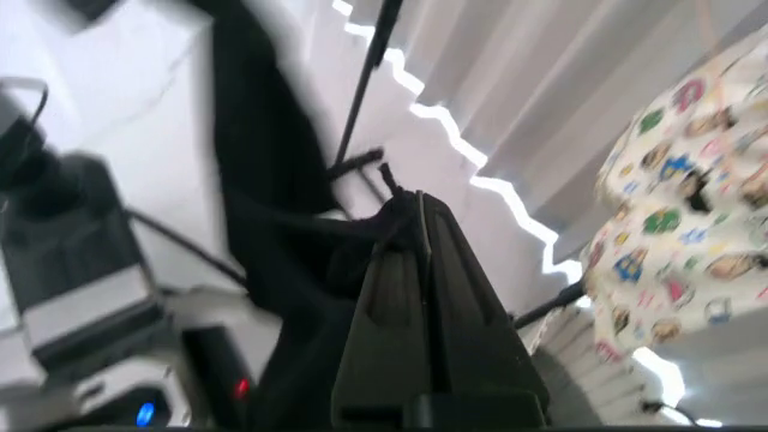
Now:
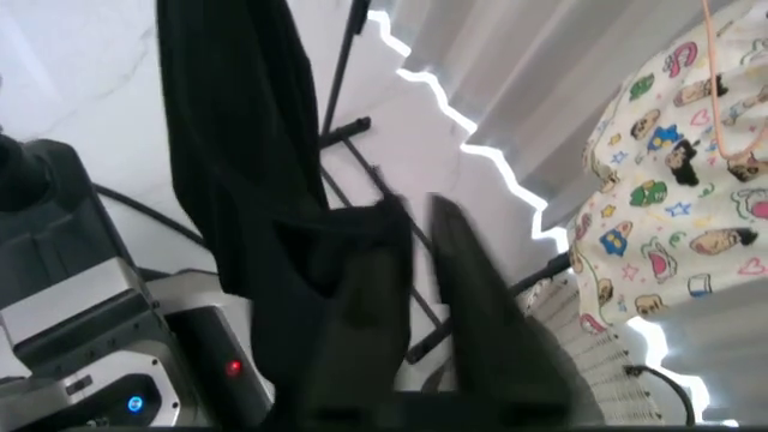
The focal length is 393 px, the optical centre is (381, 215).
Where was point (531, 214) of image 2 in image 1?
[541, 247]
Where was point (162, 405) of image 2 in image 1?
[172, 416]
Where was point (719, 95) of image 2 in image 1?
[728, 127]
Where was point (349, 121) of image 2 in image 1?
[363, 151]
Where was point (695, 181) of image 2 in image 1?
[708, 209]
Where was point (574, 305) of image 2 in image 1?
[587, 336]
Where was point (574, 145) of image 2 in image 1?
[582, 181]
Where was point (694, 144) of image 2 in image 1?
[705, 174]
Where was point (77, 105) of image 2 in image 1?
[103, 127]
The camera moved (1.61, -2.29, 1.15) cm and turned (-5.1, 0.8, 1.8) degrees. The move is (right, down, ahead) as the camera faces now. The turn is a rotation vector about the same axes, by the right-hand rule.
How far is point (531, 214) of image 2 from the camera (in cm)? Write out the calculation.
Match in image 1: (541, 247)
Lens distortion: small
Without the rotation = (541, 247) rotated by (5.1, -0.8, -1.8) degrees = (535, 207)
Shift in y = 207 − 214 = -7 px, too small to triangulate
Depth ≈ 141.8 cm
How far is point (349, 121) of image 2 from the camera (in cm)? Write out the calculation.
Match in image 1: (363, 151)
Lens distortion: small
Without the rotation = (363, 151) rotated by (5.1, -0.8, -1.8) degrees = (355, 115)
Shift in x = 355 − 349 = 6 px, too small to triangulate
Depth ≈ 138.5 cm
